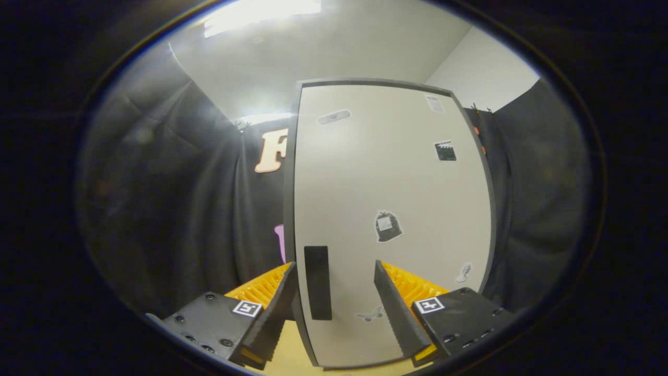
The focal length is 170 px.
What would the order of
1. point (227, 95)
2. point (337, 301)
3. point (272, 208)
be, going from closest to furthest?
point (337, 301)
point (272, 208)
point (227, 95)

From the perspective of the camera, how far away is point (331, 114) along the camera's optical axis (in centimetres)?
26.2

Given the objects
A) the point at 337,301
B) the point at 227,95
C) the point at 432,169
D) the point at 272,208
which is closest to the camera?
the point at 337,301

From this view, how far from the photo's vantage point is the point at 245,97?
4.696 ft

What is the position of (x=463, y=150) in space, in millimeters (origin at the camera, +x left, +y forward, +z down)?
(-228, 241, -92)

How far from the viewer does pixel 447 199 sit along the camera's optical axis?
0.22m

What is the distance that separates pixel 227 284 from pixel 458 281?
0.89 meters

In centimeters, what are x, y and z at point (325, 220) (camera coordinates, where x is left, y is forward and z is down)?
(1.8, 22.3, 3.8)

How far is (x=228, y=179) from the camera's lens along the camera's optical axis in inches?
33.47

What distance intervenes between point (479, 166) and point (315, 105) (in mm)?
327

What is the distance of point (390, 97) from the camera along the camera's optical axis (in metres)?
0.27

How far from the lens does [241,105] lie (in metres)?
1.53

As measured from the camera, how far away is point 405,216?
22.2 cm

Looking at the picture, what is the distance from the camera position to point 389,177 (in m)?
0.23

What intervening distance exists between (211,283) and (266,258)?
1.096 feet

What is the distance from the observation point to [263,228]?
2.404ft

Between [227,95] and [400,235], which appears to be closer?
[400,235]

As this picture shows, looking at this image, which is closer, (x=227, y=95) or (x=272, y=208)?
(x=272, y=208)

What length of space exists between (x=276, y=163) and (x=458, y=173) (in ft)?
2.79

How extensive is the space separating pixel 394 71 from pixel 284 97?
1.25m

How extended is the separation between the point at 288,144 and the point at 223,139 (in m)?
0.95

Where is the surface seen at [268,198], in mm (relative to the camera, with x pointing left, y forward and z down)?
(342, 787, 19)

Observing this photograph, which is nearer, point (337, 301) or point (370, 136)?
point (337, 301)
